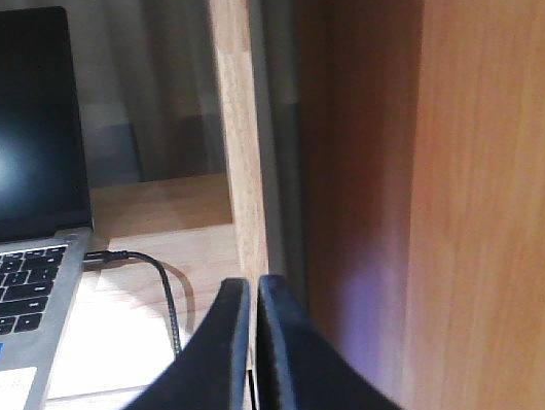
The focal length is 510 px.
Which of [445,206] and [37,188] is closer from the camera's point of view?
[445,206]

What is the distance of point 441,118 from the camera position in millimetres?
309

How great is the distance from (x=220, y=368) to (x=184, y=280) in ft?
1.22

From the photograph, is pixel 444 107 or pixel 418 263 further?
pixel 418 263

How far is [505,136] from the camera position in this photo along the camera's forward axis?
265 mm

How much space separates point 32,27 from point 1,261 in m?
0.22

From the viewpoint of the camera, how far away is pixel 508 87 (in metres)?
0.29

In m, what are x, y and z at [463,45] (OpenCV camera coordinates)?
(0.117, -0.097, 0.315)

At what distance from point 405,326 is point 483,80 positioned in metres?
0.20

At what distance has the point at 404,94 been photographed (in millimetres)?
358

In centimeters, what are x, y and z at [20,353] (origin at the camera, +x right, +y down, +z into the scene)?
(-17.9, 10.6, 36.2)

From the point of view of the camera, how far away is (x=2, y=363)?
35.2 centimetres

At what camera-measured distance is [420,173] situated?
13.37 inches

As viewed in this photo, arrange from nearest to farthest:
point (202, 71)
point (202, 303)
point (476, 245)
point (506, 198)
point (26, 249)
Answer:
point (506, 198) → point (476, 245) → point (202, 303) → point (26, 249) → point (202, 71)

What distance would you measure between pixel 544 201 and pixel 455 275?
3.70 inches

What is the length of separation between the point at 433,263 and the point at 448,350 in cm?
6.1

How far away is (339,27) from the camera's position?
52.9 centimetres

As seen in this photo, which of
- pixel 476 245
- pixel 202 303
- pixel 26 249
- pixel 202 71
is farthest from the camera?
pixel 202 71

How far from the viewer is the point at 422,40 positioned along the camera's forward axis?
0.35 m

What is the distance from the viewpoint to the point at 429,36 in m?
0.34

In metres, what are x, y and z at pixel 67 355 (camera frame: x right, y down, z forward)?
(-0.149, 0.110, 0.372)

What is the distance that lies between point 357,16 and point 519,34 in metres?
0.22

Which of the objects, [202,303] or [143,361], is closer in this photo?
[143,361]
